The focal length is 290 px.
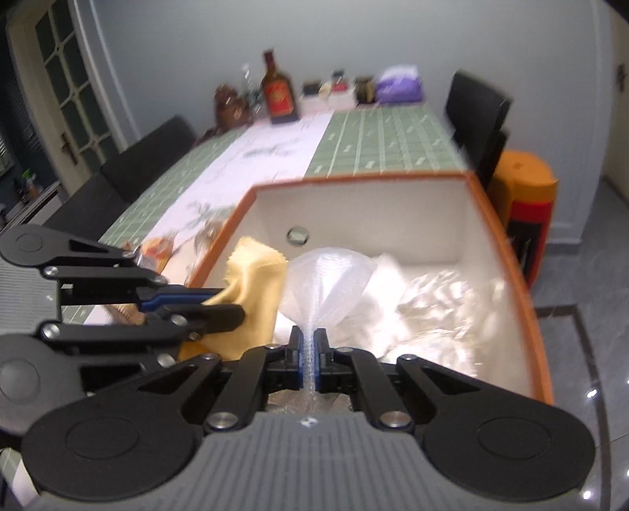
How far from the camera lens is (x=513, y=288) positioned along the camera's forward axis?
136 millimetres

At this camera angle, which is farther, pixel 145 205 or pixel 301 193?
pixel 145 205

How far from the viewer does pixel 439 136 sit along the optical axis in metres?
0.549

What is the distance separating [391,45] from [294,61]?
0.326 meters

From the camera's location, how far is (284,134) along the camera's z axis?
743mm

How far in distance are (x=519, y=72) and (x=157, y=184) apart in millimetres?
1208

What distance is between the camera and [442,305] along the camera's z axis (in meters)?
0.190

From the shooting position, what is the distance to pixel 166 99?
0.966 metres

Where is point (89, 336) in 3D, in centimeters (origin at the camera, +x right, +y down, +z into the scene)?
(-8.5, 2.8, 8.8)

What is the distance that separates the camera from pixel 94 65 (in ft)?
2.740

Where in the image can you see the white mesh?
[330, 281]

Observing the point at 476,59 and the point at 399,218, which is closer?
the point at 399,218

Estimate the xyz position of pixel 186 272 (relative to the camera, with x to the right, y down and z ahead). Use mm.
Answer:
(-169, 11, 383)

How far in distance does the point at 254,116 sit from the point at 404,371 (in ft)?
3.383

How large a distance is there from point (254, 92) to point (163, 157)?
386mm

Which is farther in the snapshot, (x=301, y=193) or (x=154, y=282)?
(x=301, y=193)

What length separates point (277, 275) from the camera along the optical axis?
6.56 inches

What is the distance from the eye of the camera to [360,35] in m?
0.710
